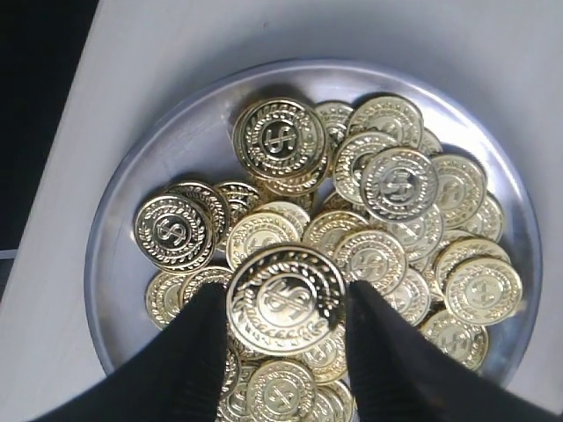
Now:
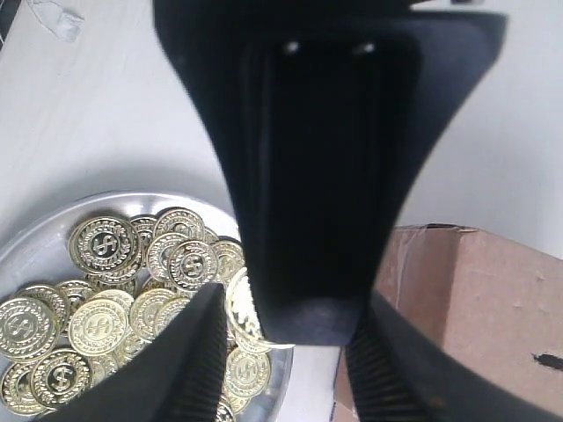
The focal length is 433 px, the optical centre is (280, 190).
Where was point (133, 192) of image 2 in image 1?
[325, 63]
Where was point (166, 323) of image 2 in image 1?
[350, 260]
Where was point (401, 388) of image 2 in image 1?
on the gripper
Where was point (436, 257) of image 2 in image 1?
out of view
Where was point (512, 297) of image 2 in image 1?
out of view
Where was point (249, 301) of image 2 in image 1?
[474, 251]
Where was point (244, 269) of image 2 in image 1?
[475, 202]
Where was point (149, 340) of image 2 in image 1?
[326, 276]
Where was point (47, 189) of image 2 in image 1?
[209, 49]
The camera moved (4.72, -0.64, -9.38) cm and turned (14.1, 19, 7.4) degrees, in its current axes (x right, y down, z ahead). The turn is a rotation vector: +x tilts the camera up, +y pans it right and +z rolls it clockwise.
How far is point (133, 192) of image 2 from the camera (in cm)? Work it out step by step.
In image 1: (325, 63)
Lens distortion: small
With the camera's turn undone = (325, 63) rotated by (-14.1, -19, -7.4) degrees = (170, 177)
Disparity in x = 170 - 133 = 37 px
Pixels from centre = 170 - 280 = -110 px
Depth = (focal length × move right - pixels from centre × move ahead) / disparity = (433 × 4.72 - (-110) × (-9.38)) / 37 = (2043.76 - 1031.8) / 37 = 1011.96 / 37 = 27.4 cm
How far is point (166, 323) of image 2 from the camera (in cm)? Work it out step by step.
In image 1: (350, 260)
Lens distortion: small
With the camera's turn undone = (350, 260) rotated by (-14.1, -19, -7.4) degrees = (221, 376)
Disparity in x = 221 - 166 = 55 px
Pixels from centre = 221 - 280 = -59 px
Depth = (focal length × move right - pixels from centre × move ahead) / disparity = (433 × 4.72 - (-59) × (-9.38)) / 55 = (2043.76 - 553.42) / 55 = 1490.34 / 55 = 27.1 cm
